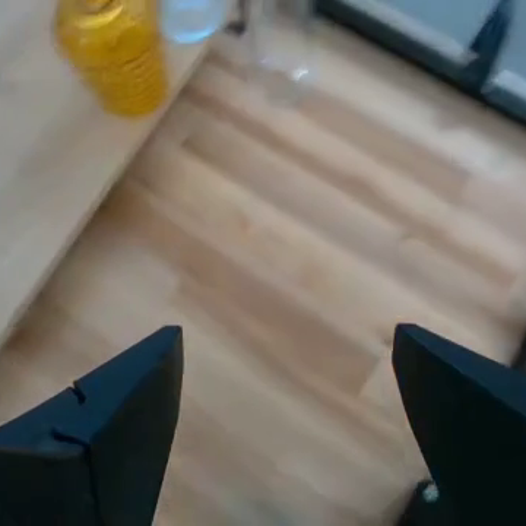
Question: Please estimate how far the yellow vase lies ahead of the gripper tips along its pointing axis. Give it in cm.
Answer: I'd say 23.7 centimeters.

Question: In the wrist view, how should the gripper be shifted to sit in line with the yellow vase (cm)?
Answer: Shift 10.1 centimeters left and 8.3 centimeters up.

